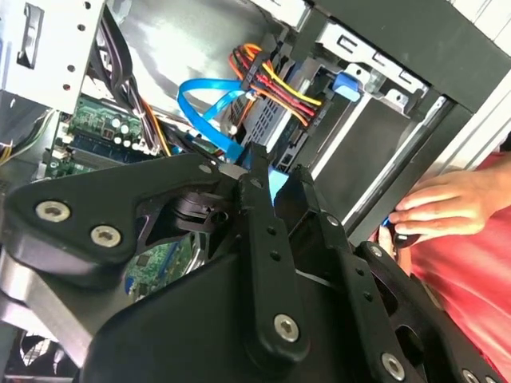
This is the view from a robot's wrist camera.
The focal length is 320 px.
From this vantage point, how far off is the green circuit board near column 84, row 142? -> 30.3cm
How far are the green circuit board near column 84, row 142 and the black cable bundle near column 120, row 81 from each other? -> 12.0cm
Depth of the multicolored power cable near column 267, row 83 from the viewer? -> 18.8cm
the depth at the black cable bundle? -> 21.2cm
